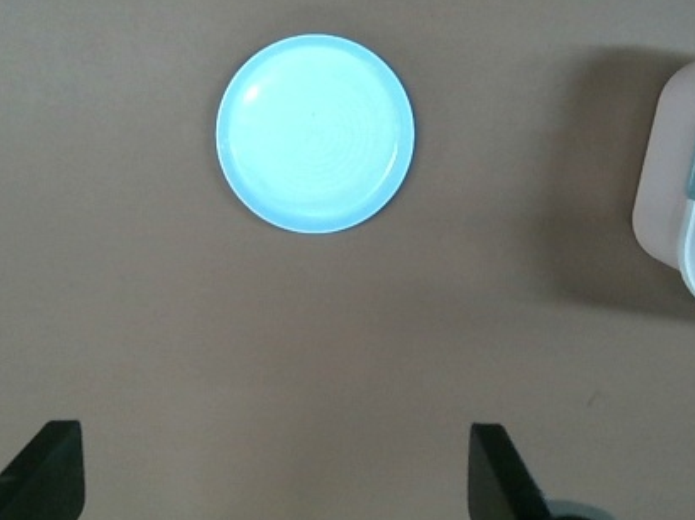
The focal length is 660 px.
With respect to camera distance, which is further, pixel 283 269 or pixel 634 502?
pixel 634 502

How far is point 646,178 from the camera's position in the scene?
0.628m

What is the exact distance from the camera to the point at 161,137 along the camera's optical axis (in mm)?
615

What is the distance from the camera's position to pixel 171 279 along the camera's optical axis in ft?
2.116

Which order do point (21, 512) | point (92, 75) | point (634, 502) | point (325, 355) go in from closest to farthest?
point (21, 512), point (92, 75), point (325, 355), point (634, 502)

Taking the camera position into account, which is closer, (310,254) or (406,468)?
(310,254)

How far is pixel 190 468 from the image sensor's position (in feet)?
2.258

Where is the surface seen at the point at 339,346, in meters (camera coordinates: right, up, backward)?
(-0.009, -0.087, -0.670)

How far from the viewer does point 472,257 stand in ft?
2.164

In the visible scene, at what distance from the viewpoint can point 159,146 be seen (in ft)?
2.024

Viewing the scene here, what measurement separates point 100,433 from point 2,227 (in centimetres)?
23.2

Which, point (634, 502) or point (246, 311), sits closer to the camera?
point (246, 311)

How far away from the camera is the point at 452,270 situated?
2.170ft

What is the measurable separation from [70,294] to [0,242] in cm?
8.4

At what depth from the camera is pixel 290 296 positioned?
0.656 metres

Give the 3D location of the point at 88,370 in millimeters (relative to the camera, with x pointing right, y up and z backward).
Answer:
(-262, -112, -660)

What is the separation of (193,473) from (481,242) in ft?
1.245

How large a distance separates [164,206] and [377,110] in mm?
226

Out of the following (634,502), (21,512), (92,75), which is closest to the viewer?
(21,512)

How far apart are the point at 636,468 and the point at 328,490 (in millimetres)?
325

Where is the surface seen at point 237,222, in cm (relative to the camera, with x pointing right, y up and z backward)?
(-10.8, 3.8, -63.7)

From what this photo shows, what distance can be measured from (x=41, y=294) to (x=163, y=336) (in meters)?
0.127

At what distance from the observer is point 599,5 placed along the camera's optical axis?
24.22 inches
